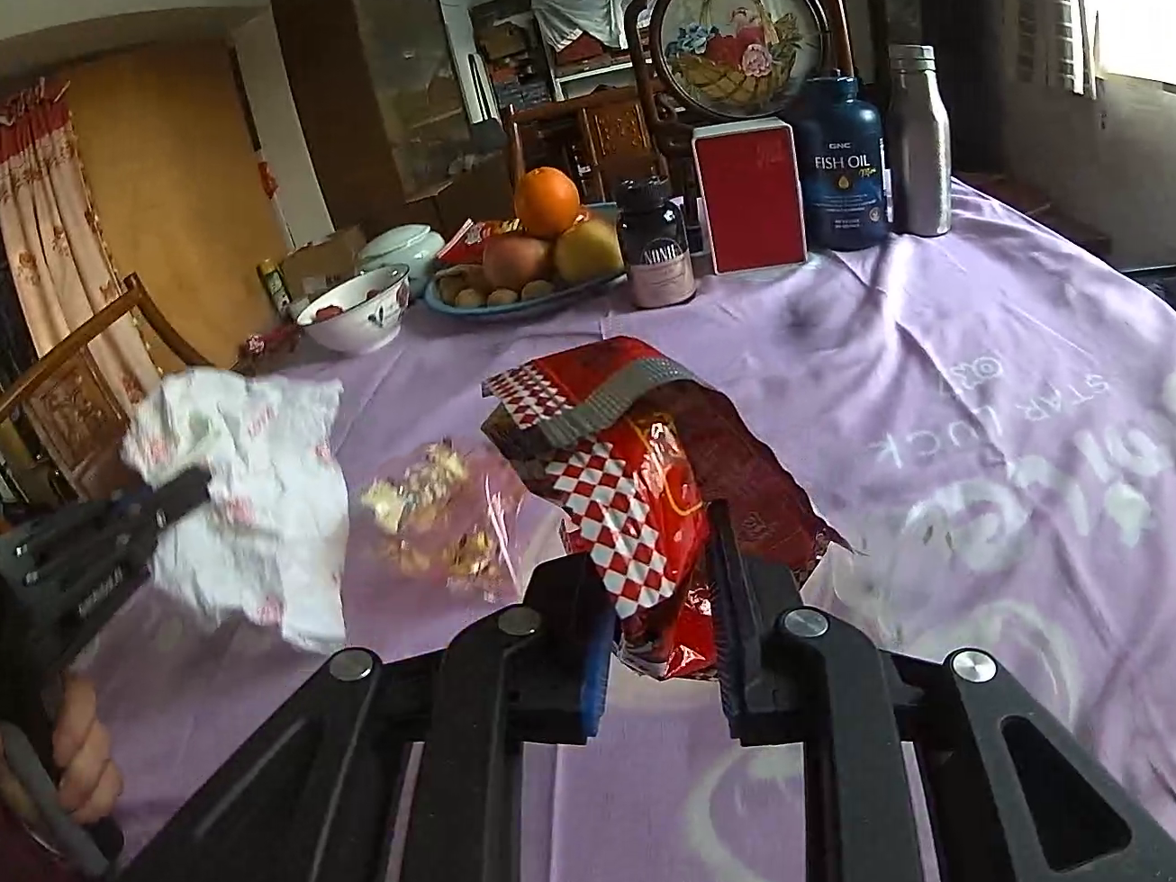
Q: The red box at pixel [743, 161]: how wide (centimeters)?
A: I'd say 9.5 centimeters.
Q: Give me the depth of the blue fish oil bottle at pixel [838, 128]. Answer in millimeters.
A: The blue fish oil bottle at pixel [838, 128] sits about 484 millimeters away.
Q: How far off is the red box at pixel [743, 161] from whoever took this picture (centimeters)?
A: It's about 49.0 centimeters away.
